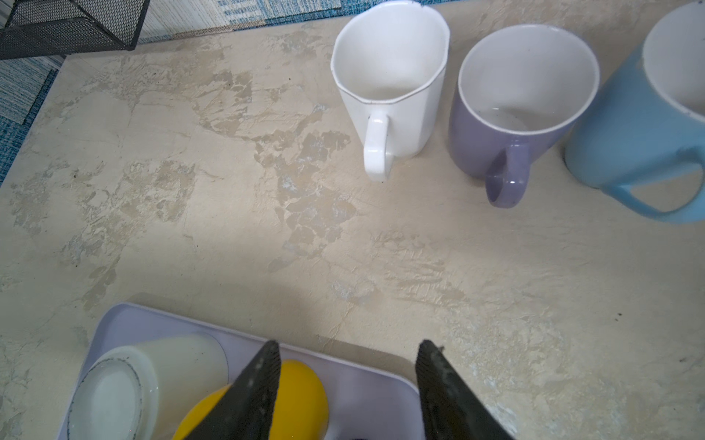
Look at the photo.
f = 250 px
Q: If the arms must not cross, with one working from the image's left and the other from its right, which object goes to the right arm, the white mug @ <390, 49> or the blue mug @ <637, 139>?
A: the blue mug
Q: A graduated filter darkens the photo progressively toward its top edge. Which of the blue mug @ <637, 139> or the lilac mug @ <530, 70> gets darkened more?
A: the lilac mug
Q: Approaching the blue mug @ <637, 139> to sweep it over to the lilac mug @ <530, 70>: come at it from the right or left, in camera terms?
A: right
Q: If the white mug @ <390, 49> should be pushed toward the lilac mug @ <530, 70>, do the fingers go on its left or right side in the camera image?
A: left
